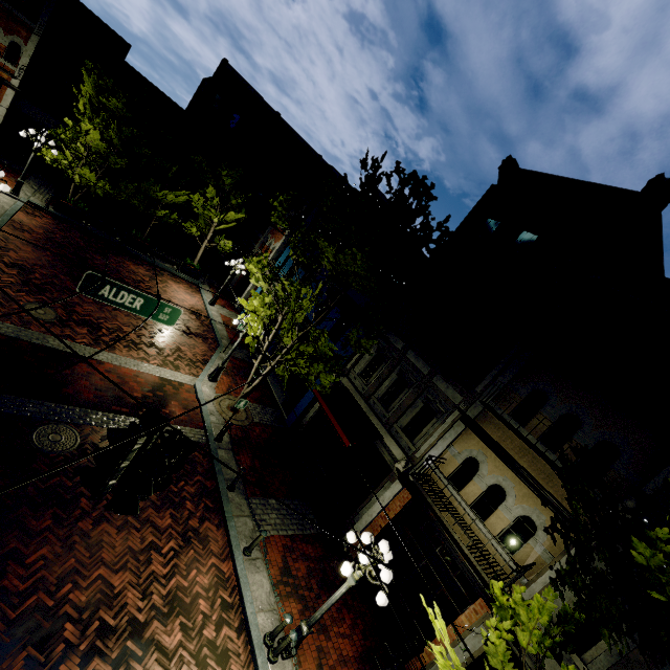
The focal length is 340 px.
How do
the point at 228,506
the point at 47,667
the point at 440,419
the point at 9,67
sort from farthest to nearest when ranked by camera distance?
1. the point at 9,67
2. the point at 440,419
3. the point at 228,506
4. the point at 47,667

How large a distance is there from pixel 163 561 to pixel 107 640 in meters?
1.69

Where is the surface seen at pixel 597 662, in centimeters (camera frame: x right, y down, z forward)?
(554, 691, 707)

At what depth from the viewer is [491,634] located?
5.95 meters

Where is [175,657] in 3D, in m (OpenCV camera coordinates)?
(-3.06, 6.18, 6.41)

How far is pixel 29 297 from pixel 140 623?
37.1 ft

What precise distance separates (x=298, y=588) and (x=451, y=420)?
660cm

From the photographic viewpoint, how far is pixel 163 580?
736 cm

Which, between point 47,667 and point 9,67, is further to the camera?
point 9,67

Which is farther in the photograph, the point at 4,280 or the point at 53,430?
the point at 4,280

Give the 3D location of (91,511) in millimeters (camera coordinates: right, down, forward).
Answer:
(-5497, 3984, 7566)

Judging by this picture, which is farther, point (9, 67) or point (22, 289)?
point (9, 67)

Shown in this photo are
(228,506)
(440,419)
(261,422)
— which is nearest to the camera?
(228,506)

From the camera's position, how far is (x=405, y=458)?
448 inches

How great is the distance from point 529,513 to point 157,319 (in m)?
10.3

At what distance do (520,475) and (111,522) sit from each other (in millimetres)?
10382

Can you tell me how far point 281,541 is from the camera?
397 inches

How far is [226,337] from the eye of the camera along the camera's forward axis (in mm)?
19453

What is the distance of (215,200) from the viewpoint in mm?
20922

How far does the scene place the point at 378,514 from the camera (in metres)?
11.3

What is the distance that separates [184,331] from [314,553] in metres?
12.0

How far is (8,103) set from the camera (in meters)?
19.1

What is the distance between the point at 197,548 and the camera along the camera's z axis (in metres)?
8.42
